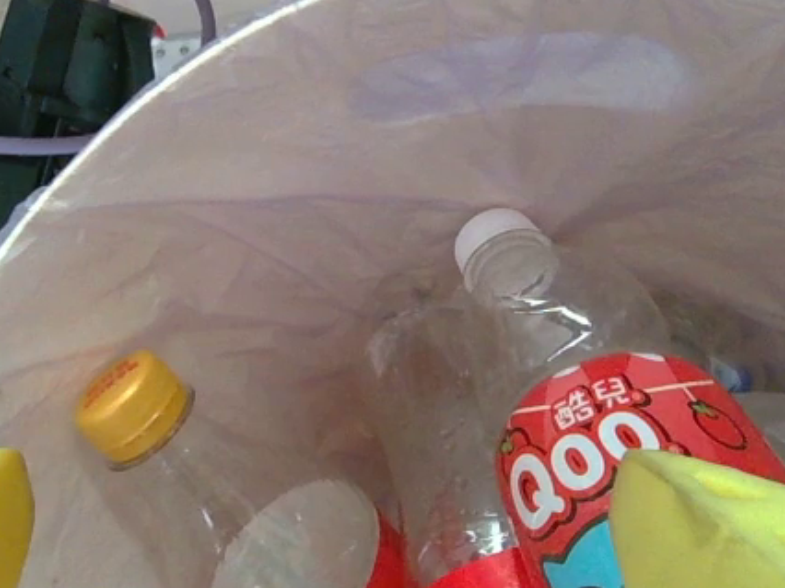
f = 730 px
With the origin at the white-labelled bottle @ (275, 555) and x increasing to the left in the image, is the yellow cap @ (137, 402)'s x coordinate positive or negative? positive
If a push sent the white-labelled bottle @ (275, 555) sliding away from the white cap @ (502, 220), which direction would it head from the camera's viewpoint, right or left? left
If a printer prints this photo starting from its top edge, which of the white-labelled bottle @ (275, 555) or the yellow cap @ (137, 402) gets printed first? the yellow cap
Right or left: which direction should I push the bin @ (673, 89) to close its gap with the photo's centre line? left
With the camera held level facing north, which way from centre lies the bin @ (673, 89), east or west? east
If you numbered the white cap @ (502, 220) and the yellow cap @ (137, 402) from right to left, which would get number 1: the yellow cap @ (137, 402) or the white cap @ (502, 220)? the white cap
